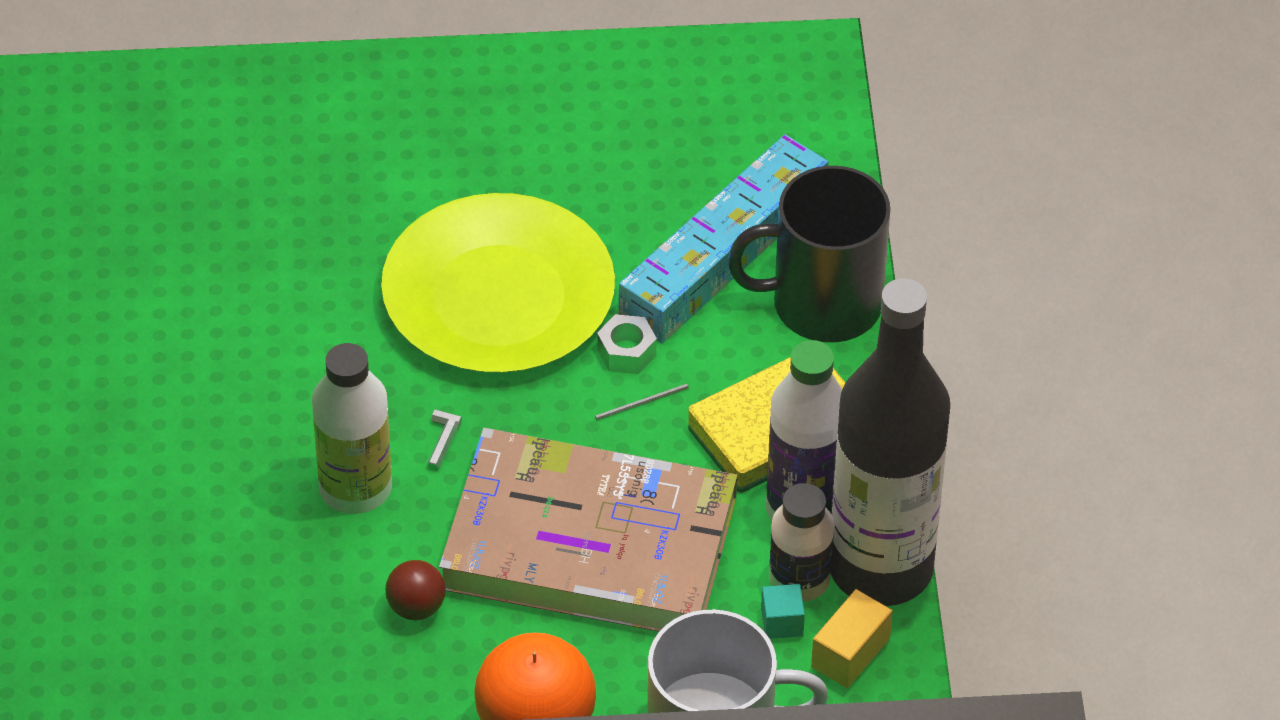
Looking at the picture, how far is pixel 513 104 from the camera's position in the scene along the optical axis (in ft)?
11.207

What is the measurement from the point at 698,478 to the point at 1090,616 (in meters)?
0.973

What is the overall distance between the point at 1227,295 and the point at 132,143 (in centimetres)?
132.3

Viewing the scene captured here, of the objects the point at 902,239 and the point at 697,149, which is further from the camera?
the point at 902,239

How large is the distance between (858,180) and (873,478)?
31.7 centimetres

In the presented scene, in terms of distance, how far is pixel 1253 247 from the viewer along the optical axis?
4.319 m

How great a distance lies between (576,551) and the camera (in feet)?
10.197

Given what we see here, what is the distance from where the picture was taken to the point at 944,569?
13.346 feet

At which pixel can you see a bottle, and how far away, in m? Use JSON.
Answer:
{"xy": [351, 433], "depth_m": 3.089}

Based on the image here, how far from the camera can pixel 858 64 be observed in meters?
3.446

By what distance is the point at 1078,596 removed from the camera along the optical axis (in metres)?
4.050

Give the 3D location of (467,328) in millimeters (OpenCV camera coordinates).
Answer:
(-129, -24, 3268)

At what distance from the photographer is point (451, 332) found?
10.709 feet

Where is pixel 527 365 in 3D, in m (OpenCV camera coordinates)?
(-0.083, 0.004, 3.225)

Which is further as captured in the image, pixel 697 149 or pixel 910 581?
pixel 697 149

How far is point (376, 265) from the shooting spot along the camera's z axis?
3311mm

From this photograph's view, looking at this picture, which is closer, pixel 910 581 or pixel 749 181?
pixel 910 581

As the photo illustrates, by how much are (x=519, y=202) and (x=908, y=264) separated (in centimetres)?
103.8
